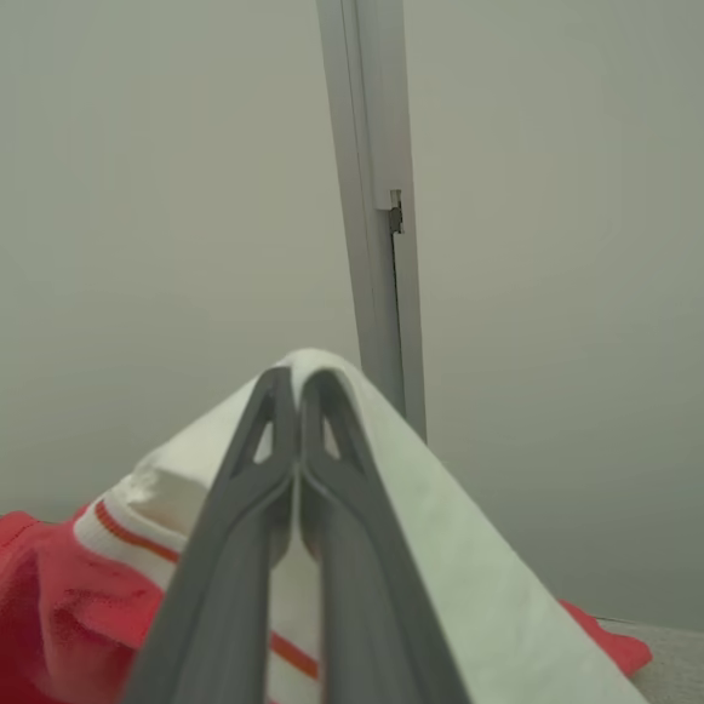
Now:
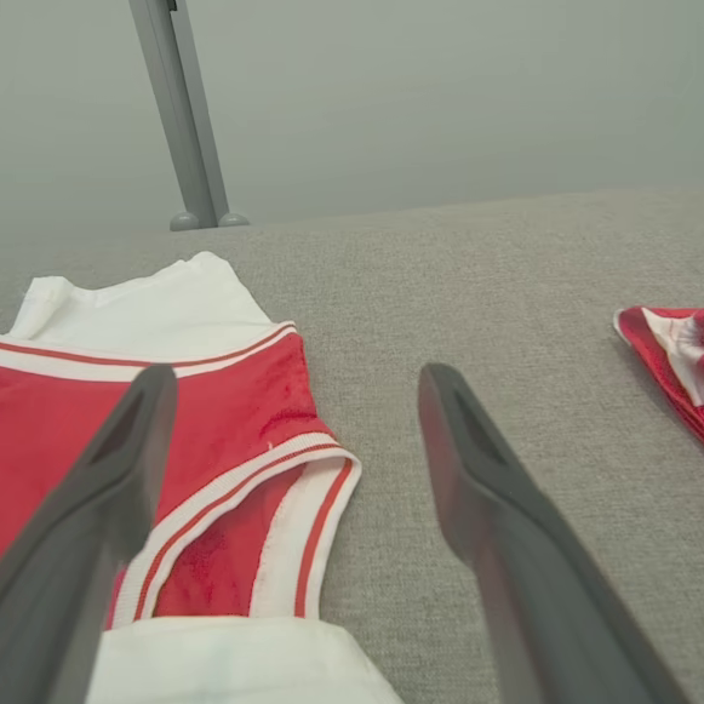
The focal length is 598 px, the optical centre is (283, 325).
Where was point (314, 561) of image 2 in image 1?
out of view
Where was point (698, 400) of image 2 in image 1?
out of view
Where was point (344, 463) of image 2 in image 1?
out of view
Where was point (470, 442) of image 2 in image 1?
on the gripper
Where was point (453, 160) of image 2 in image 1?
out of view
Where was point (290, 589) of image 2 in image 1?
out of view
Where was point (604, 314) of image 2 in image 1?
out of view
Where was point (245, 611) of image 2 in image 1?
out of view
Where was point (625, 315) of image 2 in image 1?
out of view
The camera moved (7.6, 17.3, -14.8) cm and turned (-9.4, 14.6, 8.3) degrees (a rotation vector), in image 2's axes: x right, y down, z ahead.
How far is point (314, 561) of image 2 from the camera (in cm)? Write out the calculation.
Match in image 1: out of view, so can't triangulate
Depth by eye ≈ 18.1 cm
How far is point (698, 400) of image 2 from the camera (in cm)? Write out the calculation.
Match in image 1: out of view, so can't triangulate
Depth by eye ≈ 21.4 cm
